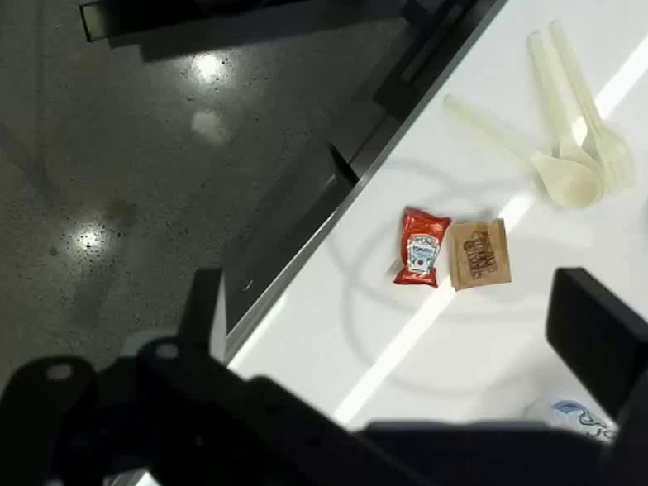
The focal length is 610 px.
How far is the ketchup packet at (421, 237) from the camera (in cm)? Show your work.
Actual size ≈ 6.2 cm
Opposite edges: (412, 284), (427, 212)
Apparent size = √((427 - 412)² + (284 - 212)²) = 74 px
Depth = focal length × actual size / apparent size = 610 × 6.2 / 74 = 51.1 cm
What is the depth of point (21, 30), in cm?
132.6
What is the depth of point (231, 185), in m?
1.379
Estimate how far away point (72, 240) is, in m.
1.417
